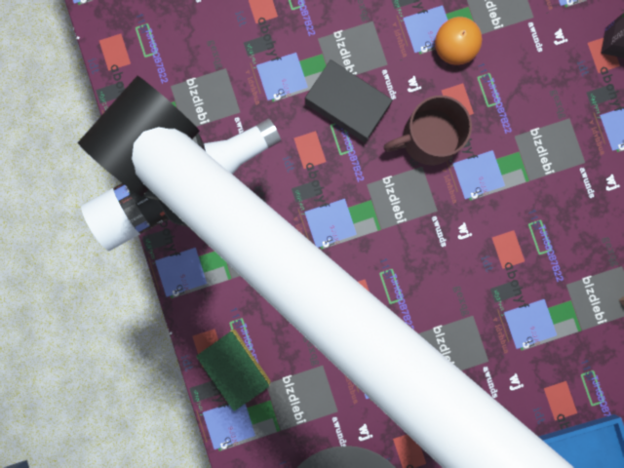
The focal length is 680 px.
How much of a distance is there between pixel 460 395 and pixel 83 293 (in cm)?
149.3

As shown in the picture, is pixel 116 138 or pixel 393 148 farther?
pixel 393 148

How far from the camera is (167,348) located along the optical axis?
1684mm

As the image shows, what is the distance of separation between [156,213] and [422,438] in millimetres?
478

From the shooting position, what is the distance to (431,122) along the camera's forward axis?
1009 mm

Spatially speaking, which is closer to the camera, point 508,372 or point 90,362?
point 508,372

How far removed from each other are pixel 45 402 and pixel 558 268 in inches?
50.20

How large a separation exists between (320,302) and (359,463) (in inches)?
26.02

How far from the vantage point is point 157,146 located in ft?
1.476

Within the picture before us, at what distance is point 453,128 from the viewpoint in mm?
1008

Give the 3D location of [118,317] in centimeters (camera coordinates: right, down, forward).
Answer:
(-48.0, 20.7, 168.9)

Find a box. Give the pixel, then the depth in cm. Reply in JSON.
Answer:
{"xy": [347, 100], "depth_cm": 97.8}

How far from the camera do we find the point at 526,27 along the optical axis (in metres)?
1.021

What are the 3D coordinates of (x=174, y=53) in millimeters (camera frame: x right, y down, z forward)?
(-206, -271, 1019)

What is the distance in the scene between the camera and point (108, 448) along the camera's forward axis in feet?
5.480

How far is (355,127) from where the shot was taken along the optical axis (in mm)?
976

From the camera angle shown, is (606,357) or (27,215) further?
(27,215)

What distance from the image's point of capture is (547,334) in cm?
99.4
